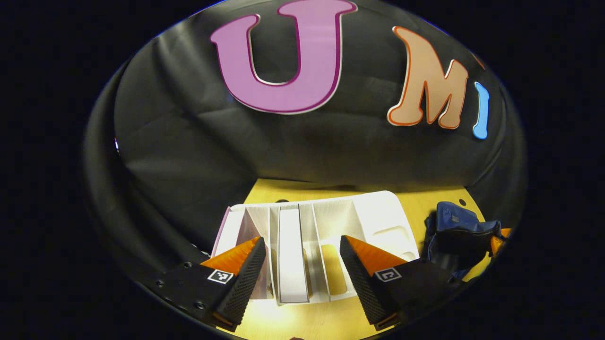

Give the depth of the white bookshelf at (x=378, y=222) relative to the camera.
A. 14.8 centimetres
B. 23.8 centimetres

B

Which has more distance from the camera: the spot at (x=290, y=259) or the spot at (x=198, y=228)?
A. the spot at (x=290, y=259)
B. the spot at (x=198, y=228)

B

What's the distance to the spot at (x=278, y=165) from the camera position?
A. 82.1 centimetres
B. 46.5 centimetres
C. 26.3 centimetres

B

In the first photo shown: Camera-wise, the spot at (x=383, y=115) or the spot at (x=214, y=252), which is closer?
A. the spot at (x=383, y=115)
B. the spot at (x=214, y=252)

B

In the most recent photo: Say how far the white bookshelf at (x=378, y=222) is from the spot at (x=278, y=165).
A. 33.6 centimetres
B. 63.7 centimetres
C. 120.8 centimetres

A

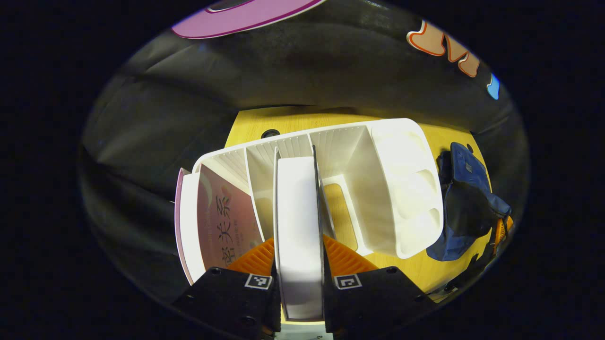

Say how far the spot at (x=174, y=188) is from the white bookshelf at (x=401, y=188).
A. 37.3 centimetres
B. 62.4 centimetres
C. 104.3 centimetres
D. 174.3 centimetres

B

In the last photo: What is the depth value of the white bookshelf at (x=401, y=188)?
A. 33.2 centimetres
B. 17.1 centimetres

B

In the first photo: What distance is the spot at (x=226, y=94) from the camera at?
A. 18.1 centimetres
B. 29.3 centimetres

B

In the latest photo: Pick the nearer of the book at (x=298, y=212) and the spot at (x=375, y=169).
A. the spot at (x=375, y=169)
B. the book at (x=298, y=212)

B

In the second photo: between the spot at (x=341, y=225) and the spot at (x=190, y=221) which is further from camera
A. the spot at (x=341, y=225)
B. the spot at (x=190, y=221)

A

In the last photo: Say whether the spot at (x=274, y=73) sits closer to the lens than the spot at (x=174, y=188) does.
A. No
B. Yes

B

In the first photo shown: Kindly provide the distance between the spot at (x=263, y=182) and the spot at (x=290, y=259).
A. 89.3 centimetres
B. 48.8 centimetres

B

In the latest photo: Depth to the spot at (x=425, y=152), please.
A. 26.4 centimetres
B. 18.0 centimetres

B

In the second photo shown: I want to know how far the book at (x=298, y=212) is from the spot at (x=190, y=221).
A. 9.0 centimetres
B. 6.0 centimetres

A

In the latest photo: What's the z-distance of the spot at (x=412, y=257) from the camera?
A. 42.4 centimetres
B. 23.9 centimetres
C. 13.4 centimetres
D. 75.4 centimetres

B

